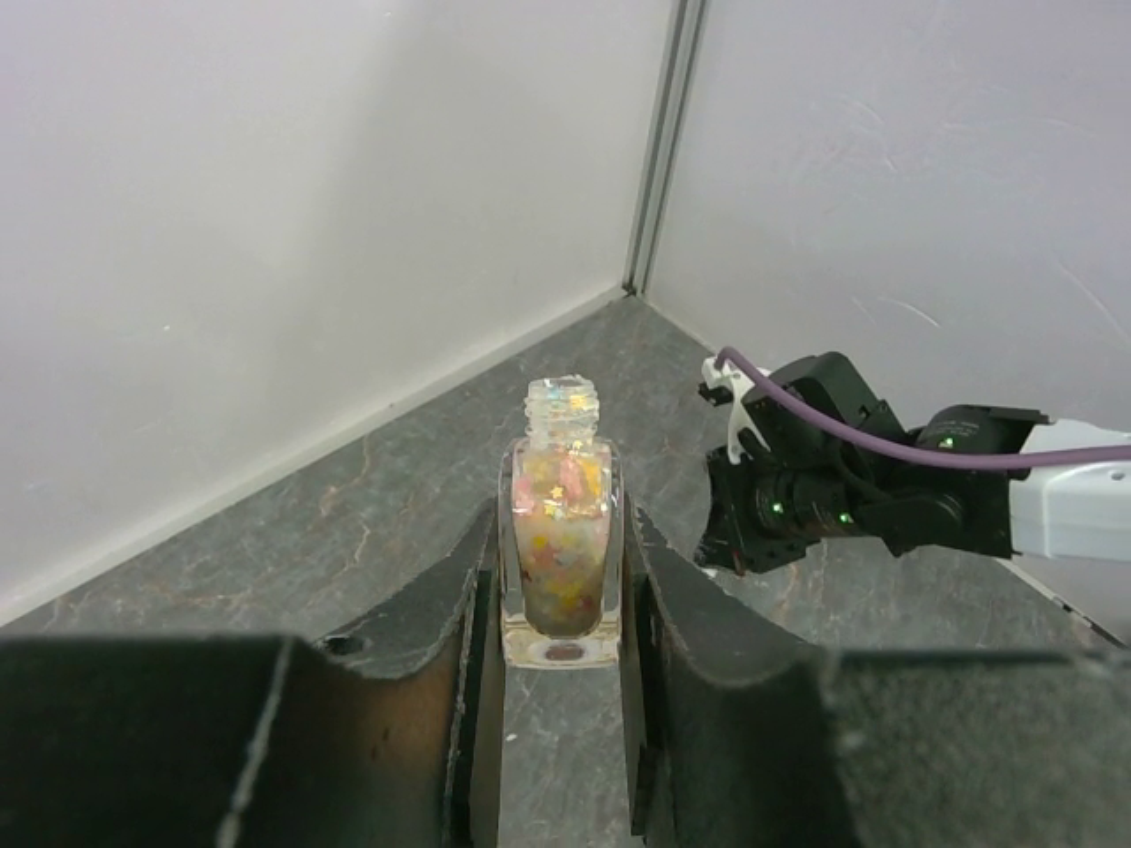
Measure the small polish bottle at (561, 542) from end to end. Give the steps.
Real span ≈ 4.8 cm
Opposite edges: (561, 378), (561, 666)
Span in the image = 666 − 378 = 288 px
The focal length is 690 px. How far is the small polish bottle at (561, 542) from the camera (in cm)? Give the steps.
Depth = focal length × real span ÷ span in the image = 690 × 4.8 ÷ 288 = 11.5 cm
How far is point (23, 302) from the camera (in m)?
0.473
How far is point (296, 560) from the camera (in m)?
0.646
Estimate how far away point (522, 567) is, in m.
0.109
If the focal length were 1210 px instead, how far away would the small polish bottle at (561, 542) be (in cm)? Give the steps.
Depth = focal length × real span ÷ span in the image = 1210 × 4.8 ÷ 288 = 20.2 cm
